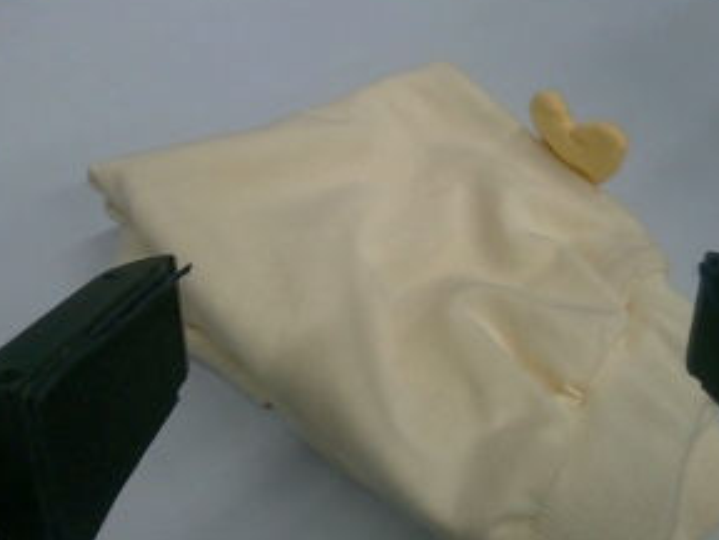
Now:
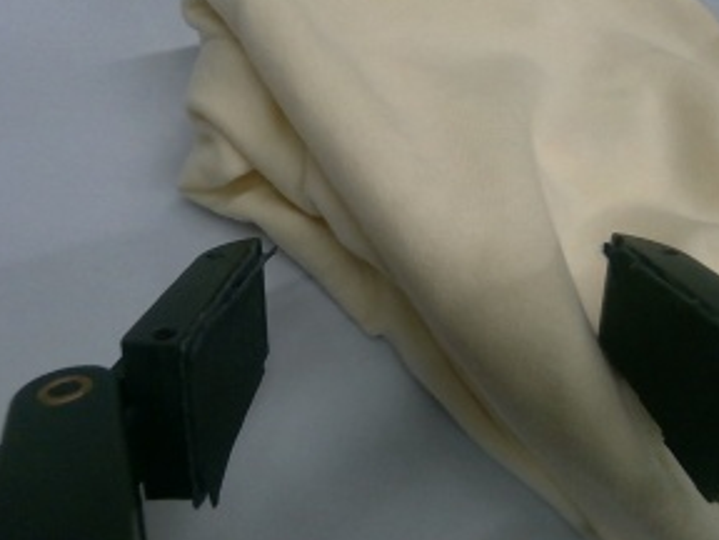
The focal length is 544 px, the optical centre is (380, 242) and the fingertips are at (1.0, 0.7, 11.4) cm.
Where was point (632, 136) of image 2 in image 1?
[443, 223]
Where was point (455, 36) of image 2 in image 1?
[295, 184]
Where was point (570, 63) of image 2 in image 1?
[399, 178]
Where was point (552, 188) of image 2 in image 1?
[372, 276]
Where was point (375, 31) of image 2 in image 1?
[227, 199]
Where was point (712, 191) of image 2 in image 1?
[499, 256]
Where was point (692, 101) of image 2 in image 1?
[485, 189]
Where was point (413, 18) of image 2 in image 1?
[259, 181]
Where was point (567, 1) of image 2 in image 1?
[399, 128]
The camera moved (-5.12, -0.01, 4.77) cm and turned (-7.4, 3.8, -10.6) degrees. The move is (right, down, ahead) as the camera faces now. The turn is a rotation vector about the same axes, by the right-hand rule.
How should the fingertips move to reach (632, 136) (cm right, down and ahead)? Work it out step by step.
In image 1: (443, 223)
Lens distortion: small
With the camera's turn undone = (443, 223) rotated by (7.4, -3.8, 10.6) degrees = (416, 161)
Parallax in x = 416 − 632 = -216 px
Pixels from centre = 416 − 380 = 36 px
Depth = (focal length × move right − pixels from centre × move ahead) ÷ parallax = (544 × (-5.12) − 36 × 4.77) ÷ (-216) = (-2785.28 − 171.72) ÷ (-216) = -2957 ÷ (-216) = 13.7 cm
Right of the camera = (x − centre x) × depth ÷ focal length = (632 − 380) × 13.7 ÷ 544 = 6.3 cm
Down from the camera = (y − centre y) × depth ÷ focal length = (136 − 242) × 13.7 ÷ 544 = -2.7 cm
Offset = (right, down, depth) − fingertips = (6.3, -2.7, 13.7) − (1.0, 0.7, 11.4) = (5.3, -3.4, 2.3) cm
Would closing now pinch that exact spot? no
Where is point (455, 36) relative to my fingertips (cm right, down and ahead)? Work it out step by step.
In image 1: (295, 184)
Lens distortion: small
With the camera's turn undone = (295, 184) rotated by (7.4, -3.8, 10.6) degrees = (274, 92)
Parallax in x = 274 − 455 = -181 px
Pixels from centre = 274 − 380 = -106 px
Depth = (focal length × move right − pixels from centre × move ahead) ÷ parallax = (544 × (-5.12) − (-106) × 4.77) ÷ (-181) = (-2785.28 − (-505.62)) ÷ (-181) = -2279.66 ÷ (-181) = 12.6 cm
Right of the camera = (x − centre x) × depth ÷ focal length = (455 − 380) × 12.6 ÷ 544 = 1.7 cm
Down from the camera = (y − centre y) × depth ÷ focal length = (36 − 242) × 12.6 ÷ 544 = -4.8 cm
Offset = (right, down, depth) − fingertips = (1.7, -4.8, 12.6) − (1.0, 0.7, 11.4) = (0.7, -5.5, 1.2) cm
Would closing now pinch that exact spot? no
